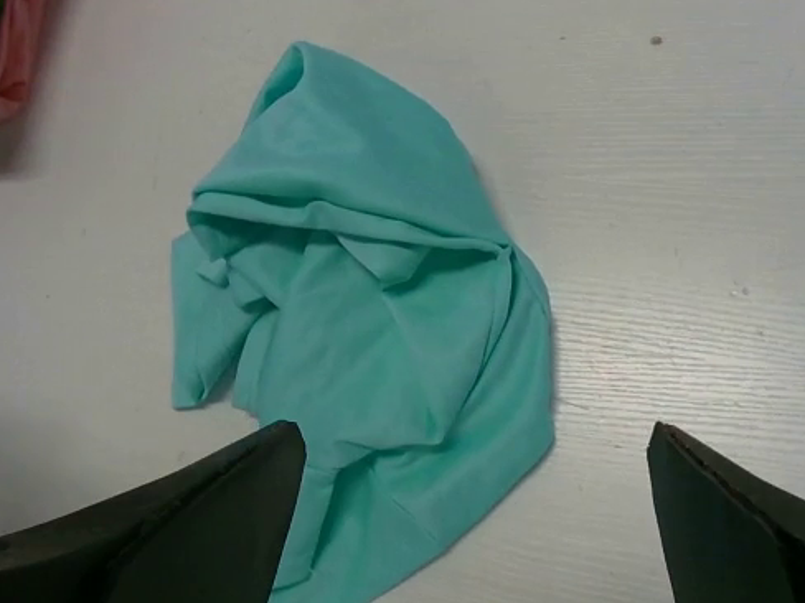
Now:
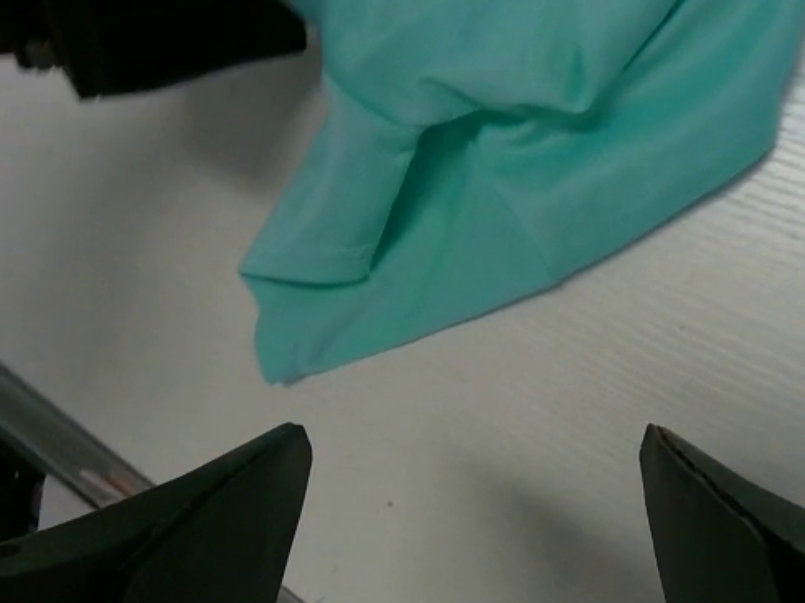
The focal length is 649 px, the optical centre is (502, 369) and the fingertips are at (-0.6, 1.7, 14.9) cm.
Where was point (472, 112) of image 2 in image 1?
[369, 453]
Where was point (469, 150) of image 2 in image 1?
[370, 475]
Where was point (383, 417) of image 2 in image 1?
out of view
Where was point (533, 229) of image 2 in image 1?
[422, 518]
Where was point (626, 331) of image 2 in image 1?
[497, 571]
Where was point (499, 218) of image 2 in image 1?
[398, 515]
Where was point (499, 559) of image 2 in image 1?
out of view
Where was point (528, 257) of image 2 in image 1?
[422, 537]
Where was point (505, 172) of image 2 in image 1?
[396, 485]
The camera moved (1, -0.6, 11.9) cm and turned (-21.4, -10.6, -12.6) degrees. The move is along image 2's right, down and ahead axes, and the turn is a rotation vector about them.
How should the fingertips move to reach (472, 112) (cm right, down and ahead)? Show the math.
Same point in image 1: (369, 453)
Lens distortion: small
Without the rotation = (369, 453) rotated by (21.4, 10.6, 12.6) degrees = (501, 191)
Shift in y = 191 - 112 = 79 px
Pixels from centre = 191 - 369 = -178 px
Depth = (focal length * move down - pixels from centre * move ahead) / shift = (649 * (-0.6) - (-178) * 11.9) / 79 = (-389.4 - (-2118.2)) / 79 = 1728.8 / 79 = 21.9 cm
Right of the camera = (x - centre x) * depth / focal length = (472 - 502) * 21.9 / 649 = -1.0 cm
Down from the camera = (y - centre y) * depth / focal length = (112 - 369) * 21.9 / 649 = -8.7 cm
Offset = (right, down, depth) - fingertips = (-1.0, -8.7, 21.9) - (-0.6, 1.7, 14.9) = (-0.4, -10.4, 7.0) cm
Between the fingers? no
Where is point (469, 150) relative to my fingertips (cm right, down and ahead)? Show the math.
Same point in image 1: (370, 475)
Lens distortion: small
Without the rotation = (370, 475) rotated by (21.4, 10.6, 12.6) degrees = (498, 213)
Shift in y = 213 - 150 = 63 px
Pixels from centre = 213 - 369 = -156 px
Depth = (focal length * move down - pixels from centre * move ahead) / shift = (649 * (-0.6) - (-156) * 11.9) / 63 = (-389.4 - (-1856.4)) / 63 = 1467 / 63 = 23.3 cm
Right of the camera = (x - centre x) * depth / focal length = (469 - 502) * 23.3 / 649 = -1.2 cm
Down from the camera = (y - centre y) * depth / focal length = (150 - 369) * 23.3 / 649 = -7.9 cm
Offset = (right, down, depth) - fingertips = (-1.2, -7.9, 23.3) - (-0.6, 1.7, 14.9) = (-0.6, -9.6, 8.4) cm
Between the fingers? no
